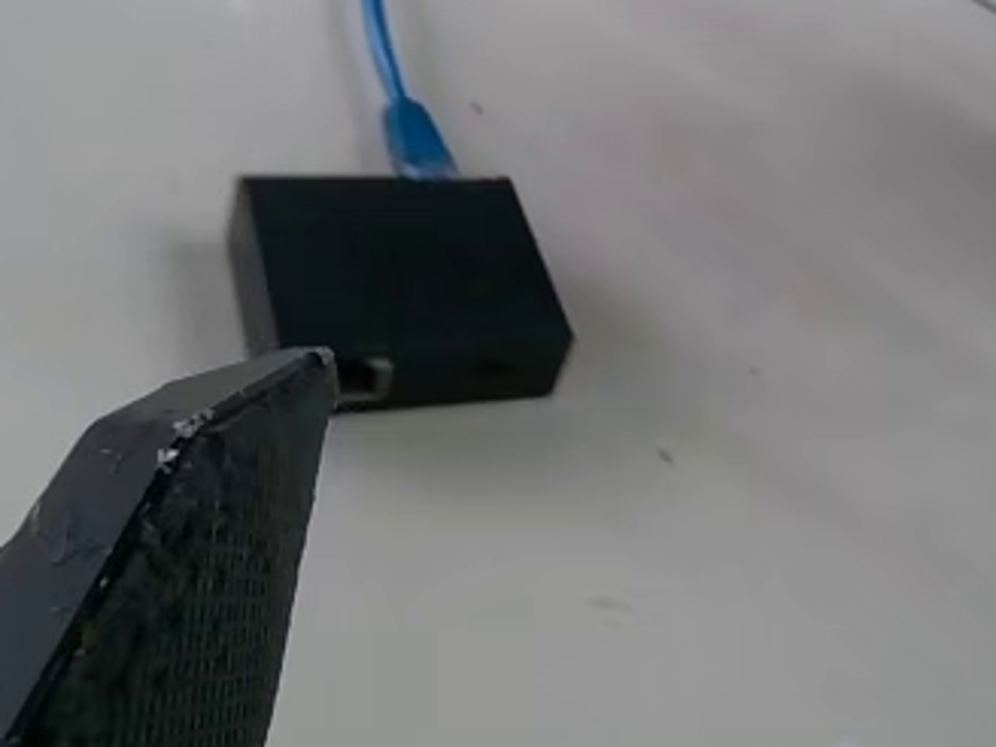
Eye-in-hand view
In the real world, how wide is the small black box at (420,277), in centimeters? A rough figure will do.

5cm

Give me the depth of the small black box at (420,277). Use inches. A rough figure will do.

8in

